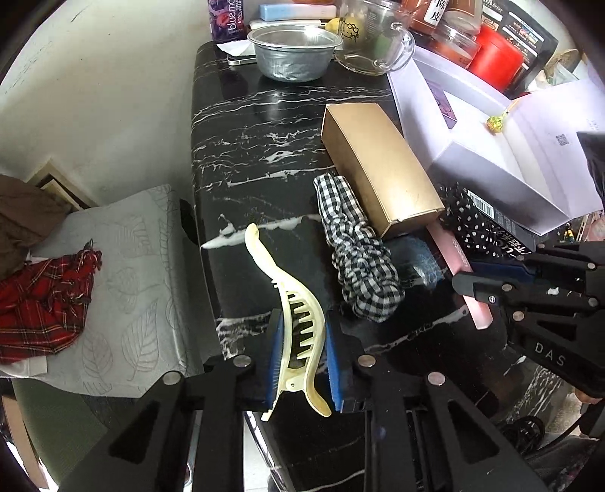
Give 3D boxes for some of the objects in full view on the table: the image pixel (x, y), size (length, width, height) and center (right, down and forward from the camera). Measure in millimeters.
- black white checkered scrunchie: [369, 280]; [89, 31, 32]; [30, -1, 133] mm
- brown cardboard box: [397, 196]; [99, 46, 38]; [49, -52, 149] mm

